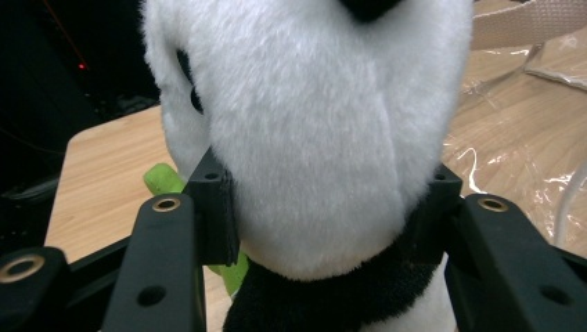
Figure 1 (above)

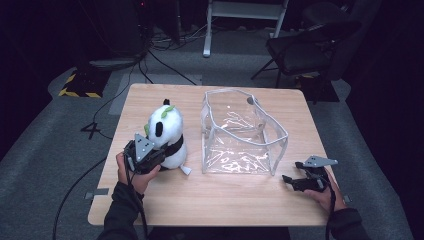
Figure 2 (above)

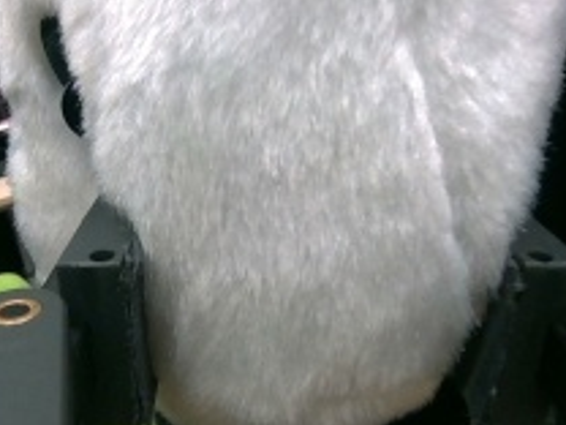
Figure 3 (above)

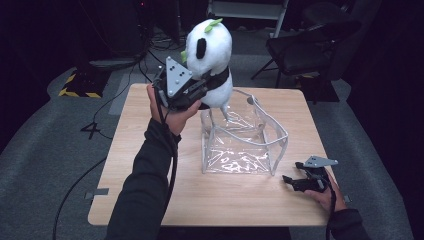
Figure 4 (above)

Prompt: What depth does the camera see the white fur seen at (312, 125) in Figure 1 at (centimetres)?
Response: Roughly 7.3 cm.

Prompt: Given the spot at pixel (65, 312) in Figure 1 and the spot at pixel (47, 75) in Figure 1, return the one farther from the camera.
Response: Farther: the spot at pixel (47, 75) in Figure 1

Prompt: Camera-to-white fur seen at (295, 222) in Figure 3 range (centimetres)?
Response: Close to 7.6 cm.

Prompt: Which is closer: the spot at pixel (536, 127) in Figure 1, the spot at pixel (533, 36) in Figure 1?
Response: It's the spot at pixel (533, 36) in Figure 1.

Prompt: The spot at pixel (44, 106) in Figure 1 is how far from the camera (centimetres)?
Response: Approximately 123.7 cm.

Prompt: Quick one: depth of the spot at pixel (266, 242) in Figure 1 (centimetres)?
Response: About 8.6 cm from the camera.

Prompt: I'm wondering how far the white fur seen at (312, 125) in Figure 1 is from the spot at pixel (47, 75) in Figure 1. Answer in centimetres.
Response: That's roughly 155.7 cm.

